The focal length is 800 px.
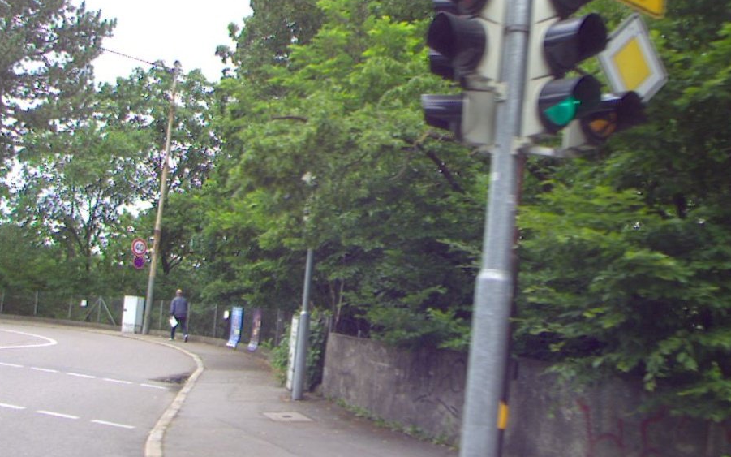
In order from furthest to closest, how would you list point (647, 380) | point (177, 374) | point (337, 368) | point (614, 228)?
point (177, 374), point (337, 368), point (647, 380), point (614, 228)

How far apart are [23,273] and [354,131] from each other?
104 feet

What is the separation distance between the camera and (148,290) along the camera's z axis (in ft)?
106

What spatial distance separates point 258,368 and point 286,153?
11.2 metres

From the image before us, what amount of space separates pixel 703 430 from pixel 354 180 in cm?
567

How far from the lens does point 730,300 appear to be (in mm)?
5669

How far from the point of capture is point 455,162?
9.39 metres

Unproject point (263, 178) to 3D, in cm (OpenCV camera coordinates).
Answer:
(-98, -45, 774)

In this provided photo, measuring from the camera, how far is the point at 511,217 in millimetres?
4128

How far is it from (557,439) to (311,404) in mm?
4903

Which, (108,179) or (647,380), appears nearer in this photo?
(647,380)

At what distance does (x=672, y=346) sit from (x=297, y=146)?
370cm

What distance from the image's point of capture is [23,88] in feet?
133

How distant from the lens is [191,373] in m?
15.9

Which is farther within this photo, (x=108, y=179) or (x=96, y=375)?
(x=108, y=179)

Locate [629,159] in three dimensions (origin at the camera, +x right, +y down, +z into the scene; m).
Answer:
(2.15, -0.53, 6.66)

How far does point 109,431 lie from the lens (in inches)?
317

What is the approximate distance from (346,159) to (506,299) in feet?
18.7

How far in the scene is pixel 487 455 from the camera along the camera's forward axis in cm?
399

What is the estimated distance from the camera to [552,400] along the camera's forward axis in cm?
742

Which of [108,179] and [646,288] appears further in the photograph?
[108,179]

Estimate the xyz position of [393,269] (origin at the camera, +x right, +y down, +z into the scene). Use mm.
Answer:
(352, 512, 10402)

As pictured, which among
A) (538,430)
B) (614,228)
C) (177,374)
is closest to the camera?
(614,228)
